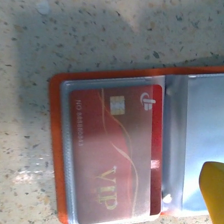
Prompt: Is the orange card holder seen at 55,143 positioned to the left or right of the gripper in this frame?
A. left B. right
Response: A. left

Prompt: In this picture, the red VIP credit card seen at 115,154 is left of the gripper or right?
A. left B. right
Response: B. right

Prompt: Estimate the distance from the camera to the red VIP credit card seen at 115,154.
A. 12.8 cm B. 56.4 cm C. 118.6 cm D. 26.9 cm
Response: A. 12.8 cm

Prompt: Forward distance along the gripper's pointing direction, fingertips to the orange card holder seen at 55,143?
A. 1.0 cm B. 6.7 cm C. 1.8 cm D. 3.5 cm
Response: D. 3.5 cm

